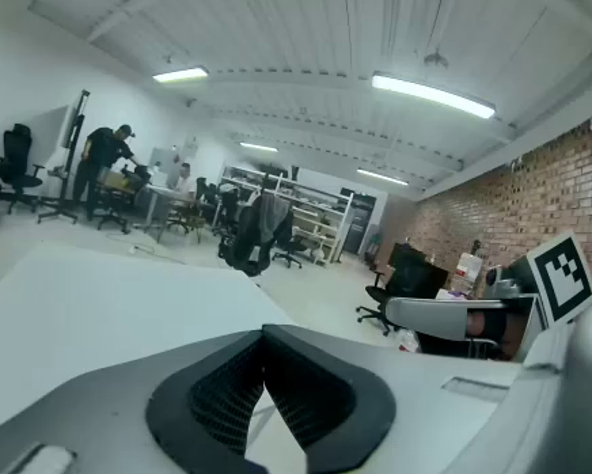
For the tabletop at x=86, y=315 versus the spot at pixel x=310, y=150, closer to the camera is the tabletop at x=86, y=315.
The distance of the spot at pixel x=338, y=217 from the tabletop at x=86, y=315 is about 4.83 metres.
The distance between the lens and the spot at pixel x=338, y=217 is 4.85 metres.
